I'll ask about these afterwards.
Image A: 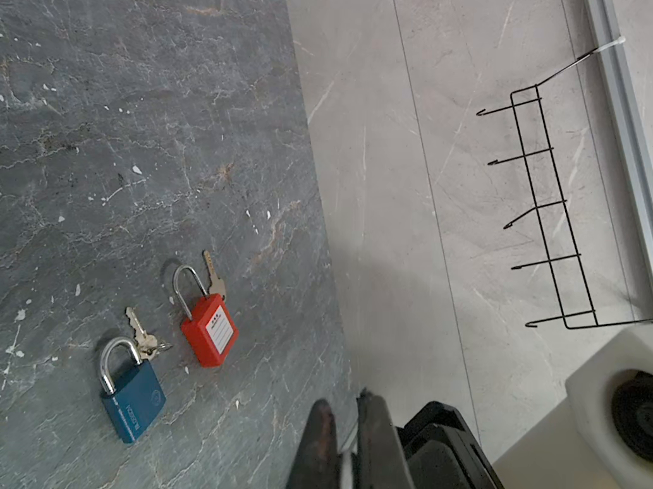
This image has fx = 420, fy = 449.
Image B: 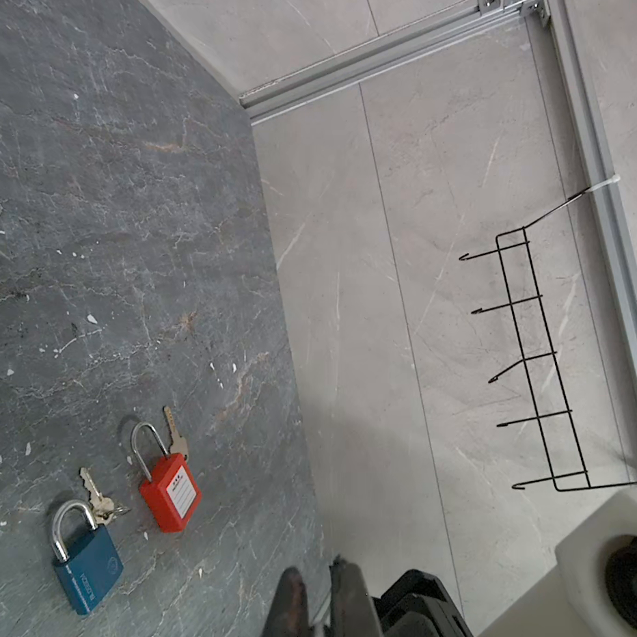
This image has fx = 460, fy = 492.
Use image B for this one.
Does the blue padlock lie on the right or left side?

Left

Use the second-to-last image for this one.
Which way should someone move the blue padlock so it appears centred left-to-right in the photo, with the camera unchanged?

Right

